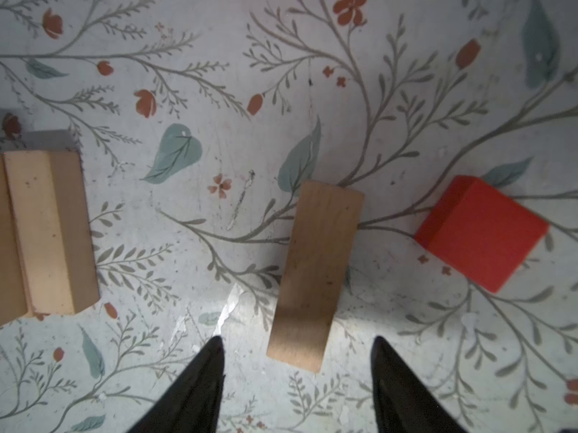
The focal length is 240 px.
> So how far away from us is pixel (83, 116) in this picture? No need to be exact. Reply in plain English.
It's about 12 centimeters away.
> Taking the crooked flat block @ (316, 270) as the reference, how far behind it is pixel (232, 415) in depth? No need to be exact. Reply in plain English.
Depth difference is 4 centimeters.
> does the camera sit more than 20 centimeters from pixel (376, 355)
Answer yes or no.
no
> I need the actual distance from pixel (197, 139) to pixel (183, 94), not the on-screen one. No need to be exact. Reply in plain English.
About 2 centimeters apart.
